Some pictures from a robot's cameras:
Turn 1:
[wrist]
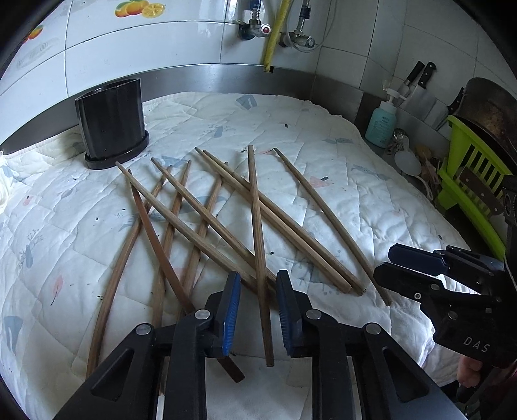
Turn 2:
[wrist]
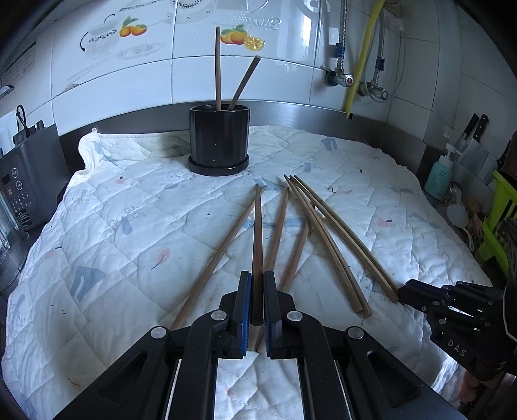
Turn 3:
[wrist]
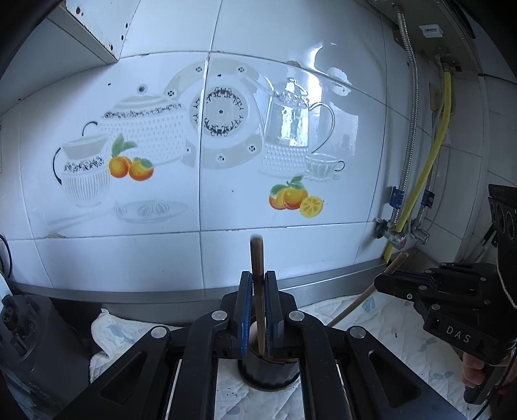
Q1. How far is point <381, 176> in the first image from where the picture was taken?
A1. 28.3 centimeters

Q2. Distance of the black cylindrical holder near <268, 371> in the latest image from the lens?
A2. 22.7 centimeters

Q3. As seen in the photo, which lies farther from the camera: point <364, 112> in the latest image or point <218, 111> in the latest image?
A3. point <364, 112> in the latest image

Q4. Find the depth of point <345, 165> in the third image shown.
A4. 30.8 centimeters

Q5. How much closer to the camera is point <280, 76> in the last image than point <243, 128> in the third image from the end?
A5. 10.5 centimeters

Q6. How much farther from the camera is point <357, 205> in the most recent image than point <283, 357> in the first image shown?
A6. 25.0 centimeters

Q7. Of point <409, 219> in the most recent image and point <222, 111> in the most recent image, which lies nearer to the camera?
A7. point <222, 111> in the most recent image

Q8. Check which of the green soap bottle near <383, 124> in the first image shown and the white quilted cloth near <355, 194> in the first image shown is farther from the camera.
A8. the green soap bottle

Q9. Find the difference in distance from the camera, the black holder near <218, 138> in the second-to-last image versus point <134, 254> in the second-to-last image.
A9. 10.7 centimeters

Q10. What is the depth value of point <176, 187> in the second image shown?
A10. 28.5 centimeters

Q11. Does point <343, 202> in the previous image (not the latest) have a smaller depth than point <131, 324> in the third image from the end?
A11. no

